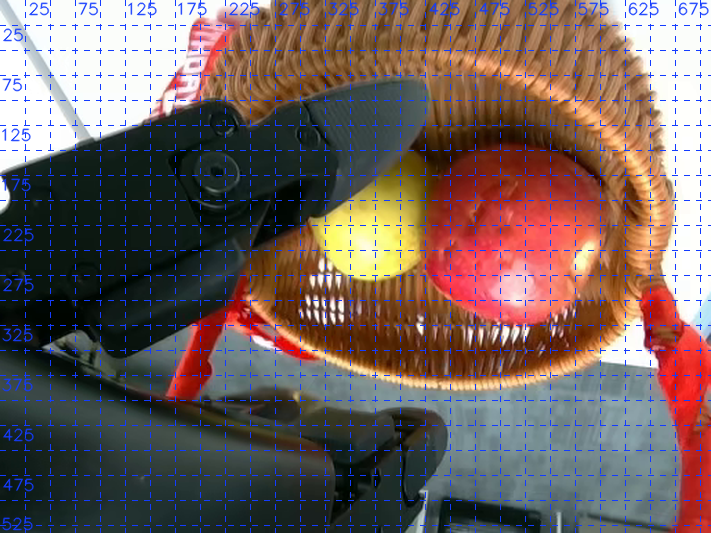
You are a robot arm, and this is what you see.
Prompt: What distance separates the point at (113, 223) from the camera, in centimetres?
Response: 7.7 centimeters

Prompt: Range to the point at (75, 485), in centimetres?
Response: 5.9 centimeters

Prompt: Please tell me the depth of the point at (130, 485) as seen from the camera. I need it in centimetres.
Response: 6.2 centimeters

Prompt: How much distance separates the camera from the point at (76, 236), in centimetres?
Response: 7.4 centimeters

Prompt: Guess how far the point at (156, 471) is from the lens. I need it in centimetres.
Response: 6.5 centimeters

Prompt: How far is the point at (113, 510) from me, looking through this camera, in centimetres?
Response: 6.1 centimeters

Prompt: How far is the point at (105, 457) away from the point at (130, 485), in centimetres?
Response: 0.5 centimeters

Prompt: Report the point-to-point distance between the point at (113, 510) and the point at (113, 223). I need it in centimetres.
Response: 3.8 centimeters

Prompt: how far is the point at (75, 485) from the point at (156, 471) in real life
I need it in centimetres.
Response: 0.9 centimeters

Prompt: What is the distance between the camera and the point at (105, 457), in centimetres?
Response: 6.1 centimeters

